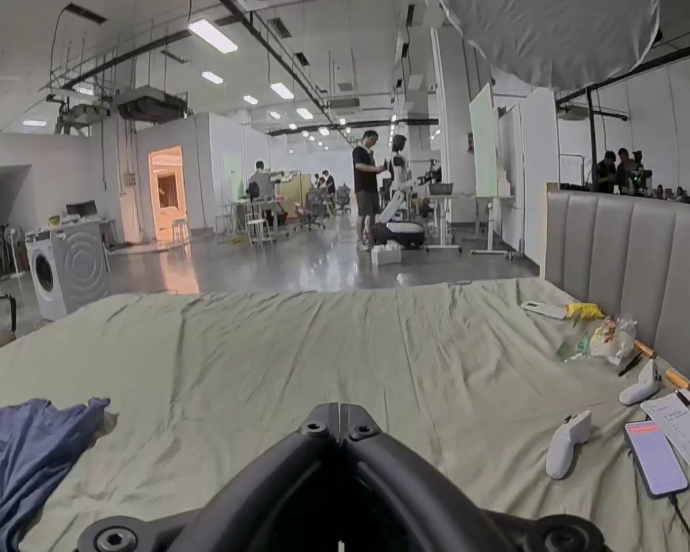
the spot at pixel (401, 29) distance to camera: 5.84 m
the spot at pixel (178, 365) to the spot at pixel (407, 374) dist: 0.54 m
the spot at pixel (424, 322) range from camera: 0.89 m
camera-to-spot at pixel (407, 374) distance: 0.65 m
